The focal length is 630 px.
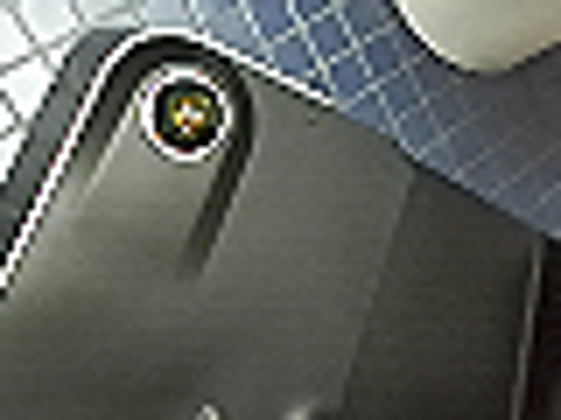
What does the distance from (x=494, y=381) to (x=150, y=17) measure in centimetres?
49.2

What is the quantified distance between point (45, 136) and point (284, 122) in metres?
0.156

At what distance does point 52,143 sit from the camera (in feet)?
1.241

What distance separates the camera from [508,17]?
0.688m

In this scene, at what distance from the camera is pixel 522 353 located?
0.536m

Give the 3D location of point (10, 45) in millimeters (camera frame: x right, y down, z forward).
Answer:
(-265, -162, 616)

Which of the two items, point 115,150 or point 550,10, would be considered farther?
point 550,10

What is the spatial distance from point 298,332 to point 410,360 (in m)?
0.120

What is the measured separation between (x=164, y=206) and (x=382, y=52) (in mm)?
484

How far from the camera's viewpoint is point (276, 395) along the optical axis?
0.402 metres

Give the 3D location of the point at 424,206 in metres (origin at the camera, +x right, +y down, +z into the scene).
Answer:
(0.119, -0.003, 0.521)

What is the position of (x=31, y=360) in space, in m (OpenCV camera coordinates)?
(-0.136, 0.082, 0.343)

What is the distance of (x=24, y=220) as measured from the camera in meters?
0.354

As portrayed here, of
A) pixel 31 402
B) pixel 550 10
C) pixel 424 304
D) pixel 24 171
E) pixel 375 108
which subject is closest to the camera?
pixel 31 402

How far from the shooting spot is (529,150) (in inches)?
34.43

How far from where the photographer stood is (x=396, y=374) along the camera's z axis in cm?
47.7

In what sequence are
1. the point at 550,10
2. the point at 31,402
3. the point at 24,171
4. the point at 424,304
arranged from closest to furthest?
the point at 31,402
the point at 24,171
the point at 424,304
the point at 550,10

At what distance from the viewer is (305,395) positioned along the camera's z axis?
0.409 meters

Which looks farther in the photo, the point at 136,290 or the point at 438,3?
the point at 438,3

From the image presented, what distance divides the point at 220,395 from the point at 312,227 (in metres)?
0.123

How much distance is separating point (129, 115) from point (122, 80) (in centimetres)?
2.1

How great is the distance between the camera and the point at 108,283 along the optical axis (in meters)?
0.364

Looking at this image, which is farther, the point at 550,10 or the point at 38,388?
the point at 550,10
